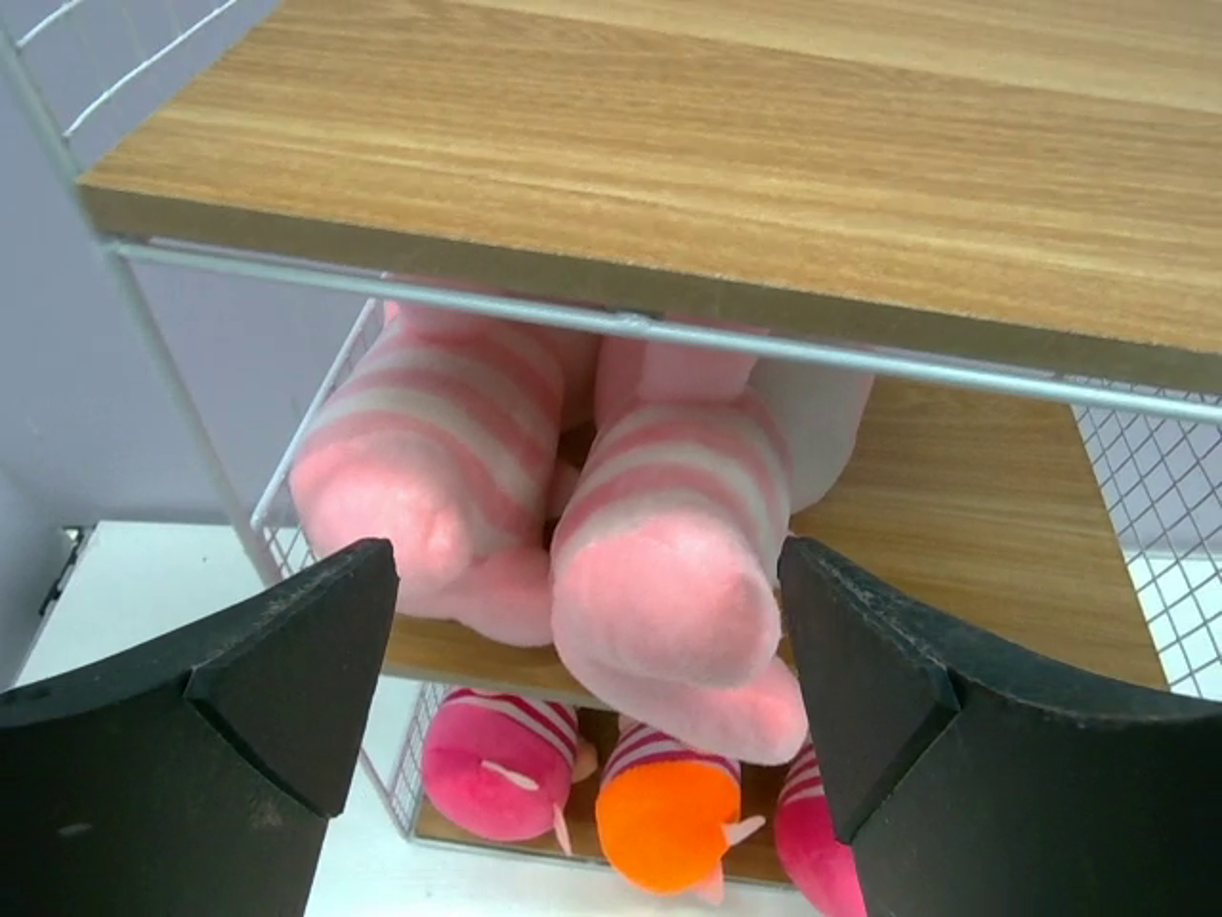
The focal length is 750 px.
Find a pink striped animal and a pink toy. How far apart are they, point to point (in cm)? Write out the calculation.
Pink striped animal: pixel (426, 453), depth ≈ 18.5 cm
Pink toy: pixel (503, 759), depth ≈ 36.1 cm
Offset across the image ≈ 14.5 cm
Depth offset = 36.1 − 18.5 = 17.6 cm
Distance = √(offset across the image² + depth offset²) = √(14.5² + 17.6²) = 22.8 cm
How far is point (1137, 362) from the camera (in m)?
0.118
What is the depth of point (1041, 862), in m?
0.064
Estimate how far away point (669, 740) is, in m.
0.366
